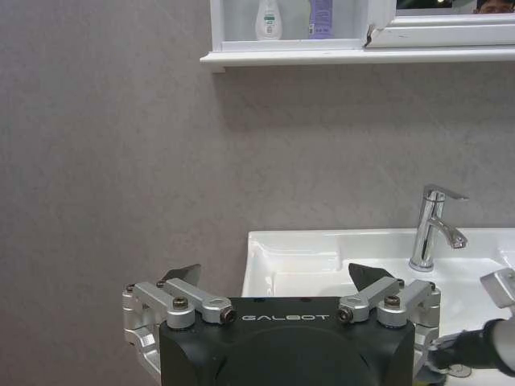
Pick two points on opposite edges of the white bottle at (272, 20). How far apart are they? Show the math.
Real size ≈ 4.4 cm
Edge pixels: (257, 20), (281, 20)
Size in pixels = 281 - 257 = 24 px
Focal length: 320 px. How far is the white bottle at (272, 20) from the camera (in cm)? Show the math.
Distance from the camera = focal length * real size / size in pixels = 320 * 4.4 / 24 = 58.7 cm
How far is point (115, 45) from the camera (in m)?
0.68
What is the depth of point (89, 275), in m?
0.83
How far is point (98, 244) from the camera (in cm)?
80.4
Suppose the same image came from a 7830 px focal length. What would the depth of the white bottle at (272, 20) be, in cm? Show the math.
Distance from the camera = focal length * real size / size in pixels = 7830 * 4.4 / 24 = 1435.5 cm
